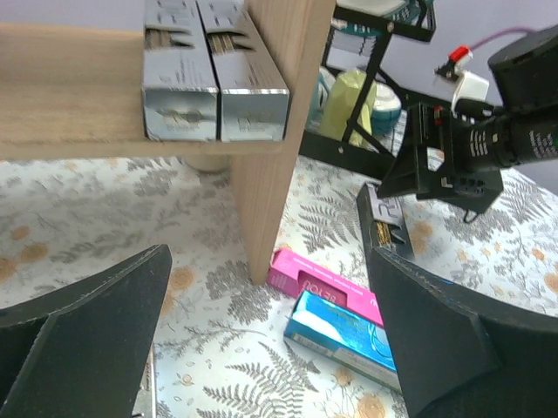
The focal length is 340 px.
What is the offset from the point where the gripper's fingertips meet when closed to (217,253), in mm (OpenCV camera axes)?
(-69, 36, 291)

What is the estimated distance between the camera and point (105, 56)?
0.311 metres

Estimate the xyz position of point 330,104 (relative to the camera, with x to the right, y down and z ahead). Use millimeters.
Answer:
(98, -183, 577)

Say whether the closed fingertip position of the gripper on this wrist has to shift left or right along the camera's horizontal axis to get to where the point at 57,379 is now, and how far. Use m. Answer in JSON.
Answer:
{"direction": "left", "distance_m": 0.046}

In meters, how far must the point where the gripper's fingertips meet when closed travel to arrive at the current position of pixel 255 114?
0.121

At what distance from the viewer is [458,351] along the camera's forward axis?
7.8cm

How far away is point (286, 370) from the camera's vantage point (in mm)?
353

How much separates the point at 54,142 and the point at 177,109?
0.277ft

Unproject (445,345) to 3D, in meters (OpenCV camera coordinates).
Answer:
(0.043, 0.033, 0.084)

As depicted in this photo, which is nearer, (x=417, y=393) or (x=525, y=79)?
(x=417, y=393)

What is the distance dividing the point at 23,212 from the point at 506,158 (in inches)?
22.68

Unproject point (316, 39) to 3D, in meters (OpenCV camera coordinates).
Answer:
(0.027, -0.107, 0.211)

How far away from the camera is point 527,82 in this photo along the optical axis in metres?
0.303

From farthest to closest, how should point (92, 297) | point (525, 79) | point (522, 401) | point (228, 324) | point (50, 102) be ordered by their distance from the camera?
1. point (228, 324)
2. point (525, 79)
3. point (50, 102)
4. point (92, 297)
5. point (522, 401)

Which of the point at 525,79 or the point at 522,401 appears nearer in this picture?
the point at 522,401

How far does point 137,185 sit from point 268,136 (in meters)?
0.319

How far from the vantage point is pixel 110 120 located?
24.5 cm

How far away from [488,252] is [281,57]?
1.485 ft

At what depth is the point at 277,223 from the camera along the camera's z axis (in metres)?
0.337

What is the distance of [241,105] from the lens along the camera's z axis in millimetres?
227

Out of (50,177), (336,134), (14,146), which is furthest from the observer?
(336,134)

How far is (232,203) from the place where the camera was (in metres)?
0.505

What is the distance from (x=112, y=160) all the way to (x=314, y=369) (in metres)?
0.420

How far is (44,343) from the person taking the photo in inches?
2.73

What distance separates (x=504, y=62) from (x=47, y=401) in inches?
15.30

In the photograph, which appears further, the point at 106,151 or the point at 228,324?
the point at 228,324

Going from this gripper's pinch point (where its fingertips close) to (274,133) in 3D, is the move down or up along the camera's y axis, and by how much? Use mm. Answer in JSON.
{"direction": "up", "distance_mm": 75}
